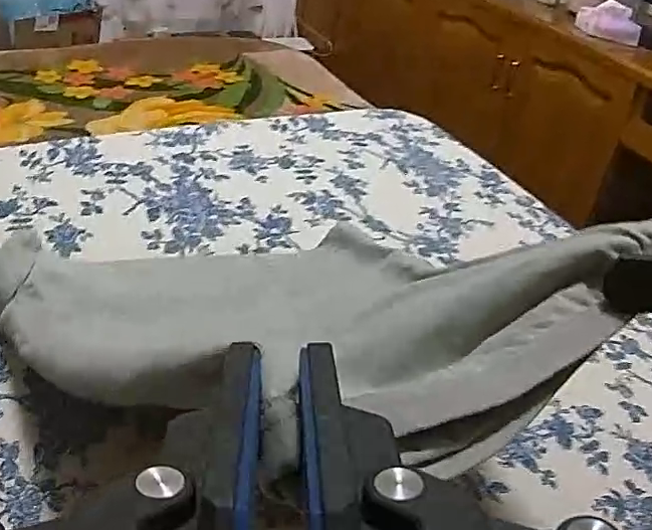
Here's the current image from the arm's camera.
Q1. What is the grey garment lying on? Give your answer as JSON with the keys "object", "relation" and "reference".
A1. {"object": "grey garment", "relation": "on", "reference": "white cloth with blue flowers"}

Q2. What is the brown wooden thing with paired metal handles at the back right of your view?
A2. a wooden cabinet

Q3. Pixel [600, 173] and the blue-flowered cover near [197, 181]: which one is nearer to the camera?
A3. the blue-flowered cover near [197, 181]

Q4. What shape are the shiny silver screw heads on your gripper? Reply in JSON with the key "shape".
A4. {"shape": "round"}

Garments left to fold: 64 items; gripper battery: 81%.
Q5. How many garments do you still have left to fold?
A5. I have 64 items left to fold.

